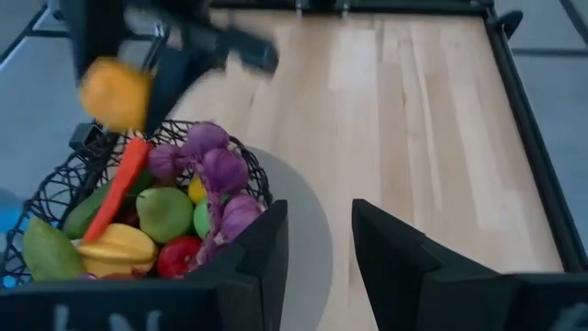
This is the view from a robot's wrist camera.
The left/right gap between the gripper fingers and the orange carrot measures 19.0 cm to the left.
The approach-axis offset between the TCP and the orange carrot is 23.1 cm.
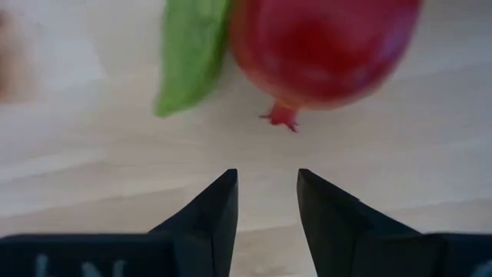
The left/right gap between the gripper fingers and the red pomegranate measures 1.7 cm to the right.
The approach-axis offset between the TCP and the wrinkled green vegetable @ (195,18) is 4.5 cm.
